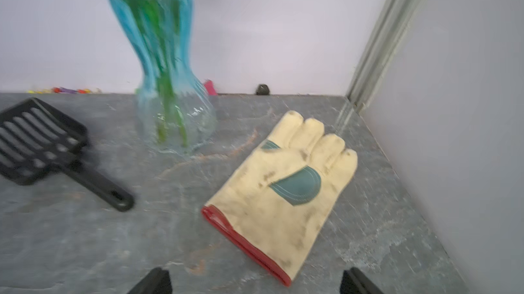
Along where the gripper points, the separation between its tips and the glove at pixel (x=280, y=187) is 17.8 centimeters.
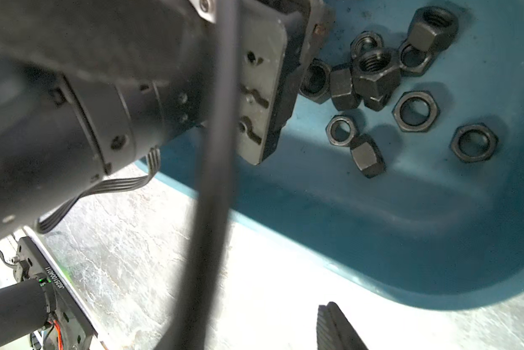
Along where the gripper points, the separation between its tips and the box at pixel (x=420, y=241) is 6.0 centimeters.
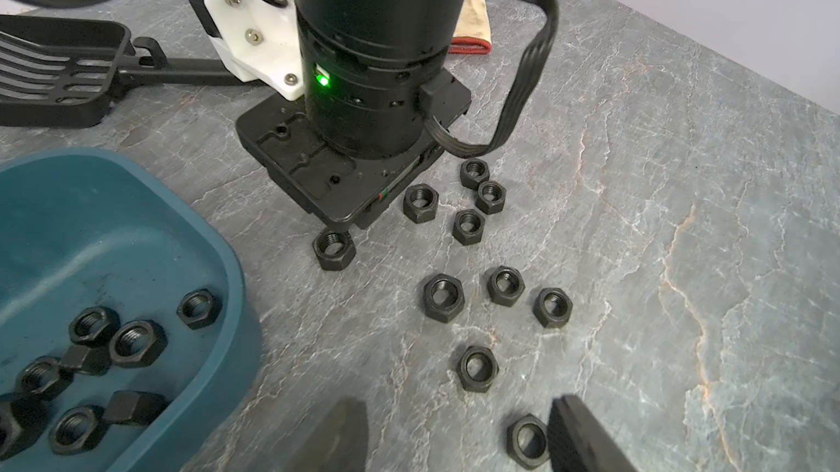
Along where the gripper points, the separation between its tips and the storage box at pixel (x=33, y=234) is 11.1 centimeters.
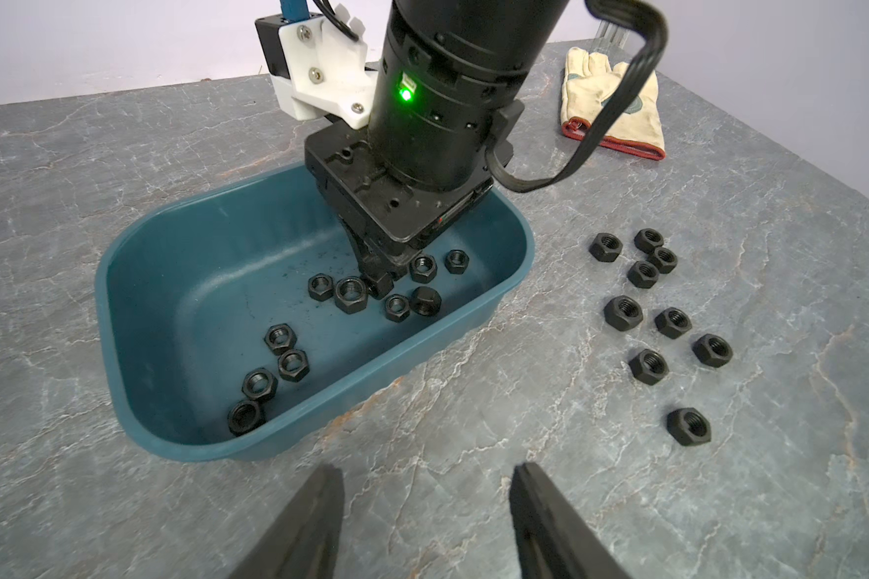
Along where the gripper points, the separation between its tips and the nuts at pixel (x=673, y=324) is 16.1 centimeters.
